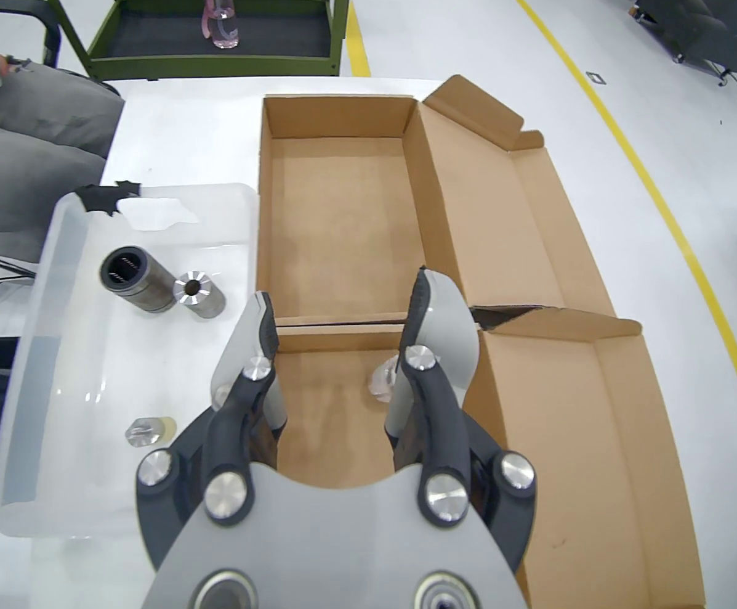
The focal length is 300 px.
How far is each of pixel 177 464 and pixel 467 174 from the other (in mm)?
428

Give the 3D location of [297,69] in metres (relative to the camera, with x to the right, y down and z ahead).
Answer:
(-0.186, -0.612, 0.715)

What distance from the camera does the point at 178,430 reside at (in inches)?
11.47

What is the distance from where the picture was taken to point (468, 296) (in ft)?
1.009

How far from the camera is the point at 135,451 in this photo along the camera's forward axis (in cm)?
27.9

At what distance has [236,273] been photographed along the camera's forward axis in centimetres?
35.2

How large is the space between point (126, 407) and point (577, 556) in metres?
0.467

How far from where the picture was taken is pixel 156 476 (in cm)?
6.4

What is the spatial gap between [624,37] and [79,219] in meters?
3.560

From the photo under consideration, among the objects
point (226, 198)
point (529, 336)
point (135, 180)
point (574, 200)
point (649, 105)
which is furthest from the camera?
point (649, 105)

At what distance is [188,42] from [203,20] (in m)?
0.074

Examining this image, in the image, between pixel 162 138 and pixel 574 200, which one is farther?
pixel 574 200

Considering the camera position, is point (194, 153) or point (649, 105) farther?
point (649, 105)

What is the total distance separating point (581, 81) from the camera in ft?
5.546

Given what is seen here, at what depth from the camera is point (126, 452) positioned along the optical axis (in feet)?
0.910

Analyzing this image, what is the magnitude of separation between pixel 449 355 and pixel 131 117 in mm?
597

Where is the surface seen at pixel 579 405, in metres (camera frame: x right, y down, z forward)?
(0.237, 0.114, 0.336)

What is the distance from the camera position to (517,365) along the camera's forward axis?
30.3 cm

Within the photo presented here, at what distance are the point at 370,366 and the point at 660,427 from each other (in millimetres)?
357

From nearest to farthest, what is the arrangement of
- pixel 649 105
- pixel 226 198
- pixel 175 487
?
pixel 175 487
pixel 226 198
pixel 649 105

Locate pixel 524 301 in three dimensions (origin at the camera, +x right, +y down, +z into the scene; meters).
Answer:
(0.185, -0.004, 0.358)

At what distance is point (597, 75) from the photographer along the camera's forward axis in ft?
5.755

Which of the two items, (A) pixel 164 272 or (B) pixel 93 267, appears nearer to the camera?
(A) pixel 164 272
